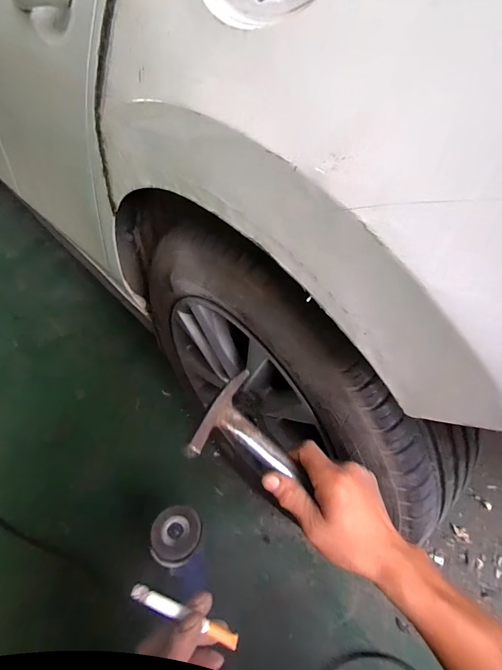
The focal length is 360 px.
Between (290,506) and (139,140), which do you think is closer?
(290,506)

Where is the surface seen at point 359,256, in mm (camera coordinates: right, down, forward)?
(70, -50, 231)

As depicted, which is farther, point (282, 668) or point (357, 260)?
point (282, 668)

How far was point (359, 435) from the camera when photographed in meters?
0.38

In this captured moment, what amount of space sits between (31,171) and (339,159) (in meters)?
1.19

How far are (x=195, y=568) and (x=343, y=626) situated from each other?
30.3 centimetres

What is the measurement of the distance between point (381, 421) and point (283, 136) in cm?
27.8

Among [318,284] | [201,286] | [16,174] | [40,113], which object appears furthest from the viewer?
[16,174]

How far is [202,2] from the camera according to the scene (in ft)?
0.83

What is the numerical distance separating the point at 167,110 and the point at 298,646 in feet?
2.76

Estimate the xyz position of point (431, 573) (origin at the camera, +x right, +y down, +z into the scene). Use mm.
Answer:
(150, 198, 297)

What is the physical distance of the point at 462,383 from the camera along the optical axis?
226 millimetres

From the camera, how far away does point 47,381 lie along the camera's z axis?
3.474 ft

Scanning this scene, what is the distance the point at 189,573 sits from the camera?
0.74m

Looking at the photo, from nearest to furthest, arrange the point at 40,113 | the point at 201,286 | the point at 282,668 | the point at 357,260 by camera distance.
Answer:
the point at 357,260, the point at 201,286, the point at 282,668, the point at 40,113

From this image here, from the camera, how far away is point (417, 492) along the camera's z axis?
390 millimetres

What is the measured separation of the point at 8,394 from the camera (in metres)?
1.02

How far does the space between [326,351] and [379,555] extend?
183mm

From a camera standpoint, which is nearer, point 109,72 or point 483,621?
point 483,621

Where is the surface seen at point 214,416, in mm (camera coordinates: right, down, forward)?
(-33, 73, 323)

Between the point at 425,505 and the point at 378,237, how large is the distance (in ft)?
1.12

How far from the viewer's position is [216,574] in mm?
765

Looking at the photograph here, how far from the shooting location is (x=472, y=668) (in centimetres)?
26.8
